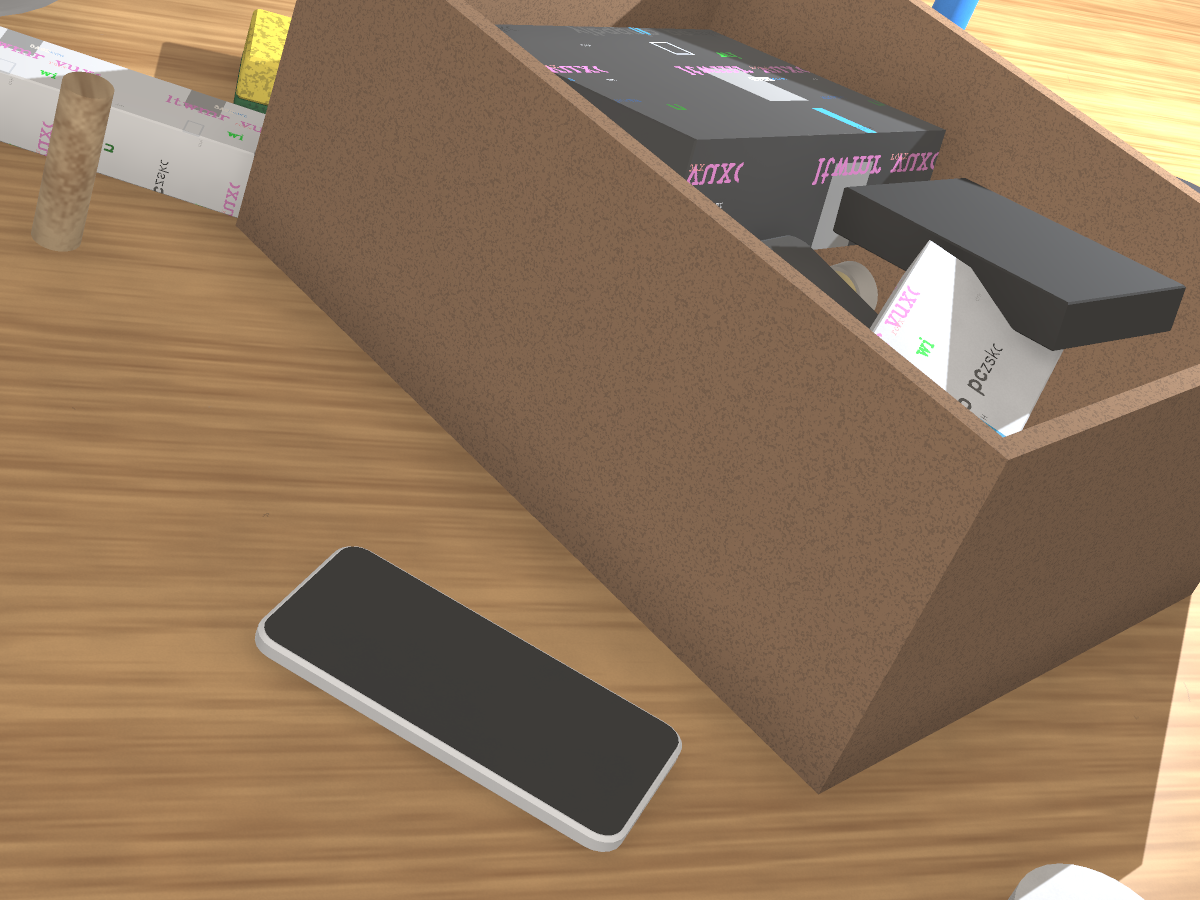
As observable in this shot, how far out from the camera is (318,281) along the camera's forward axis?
0.936 meters

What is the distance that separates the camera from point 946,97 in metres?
1.022

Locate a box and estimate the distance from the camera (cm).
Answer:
[1015, 260], 87.5 cm

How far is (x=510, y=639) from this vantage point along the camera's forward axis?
78.6 centimetres

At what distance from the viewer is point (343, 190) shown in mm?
910

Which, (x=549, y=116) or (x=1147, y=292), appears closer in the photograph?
(x=549, y=116)

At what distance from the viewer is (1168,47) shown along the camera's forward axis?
165.5 cm

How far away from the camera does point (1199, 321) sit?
0.951 metres

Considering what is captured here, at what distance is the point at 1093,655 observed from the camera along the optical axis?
92.5cm

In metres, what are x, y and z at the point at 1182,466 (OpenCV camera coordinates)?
(0.243, 0.007, 0.843)

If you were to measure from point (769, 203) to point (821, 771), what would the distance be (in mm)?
272

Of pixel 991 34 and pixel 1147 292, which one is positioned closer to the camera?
pixel 1147 292

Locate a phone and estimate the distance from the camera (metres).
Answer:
(472, 696), 0.753 metres

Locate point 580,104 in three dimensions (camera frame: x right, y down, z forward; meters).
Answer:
(-0.008, -0.137, 0.802)

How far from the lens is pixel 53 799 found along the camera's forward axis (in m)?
0.660

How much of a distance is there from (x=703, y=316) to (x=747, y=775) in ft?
0.584

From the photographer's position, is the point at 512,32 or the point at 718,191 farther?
the point at 512,32

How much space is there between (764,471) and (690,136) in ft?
0.552

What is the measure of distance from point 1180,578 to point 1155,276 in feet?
0.509
